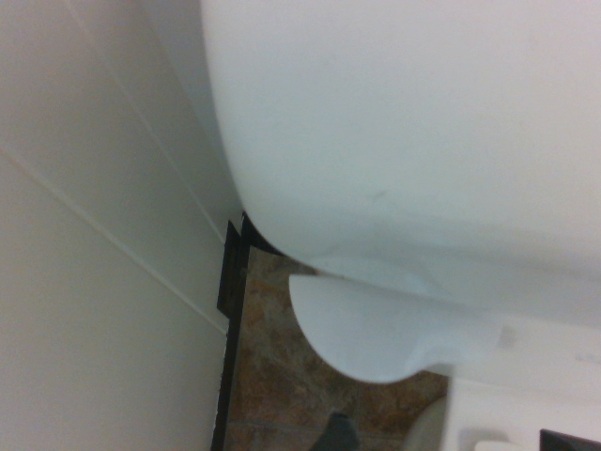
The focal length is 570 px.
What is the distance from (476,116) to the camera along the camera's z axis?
0.460 ft

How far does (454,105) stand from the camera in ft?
0.459

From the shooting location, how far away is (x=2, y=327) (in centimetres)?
27.9
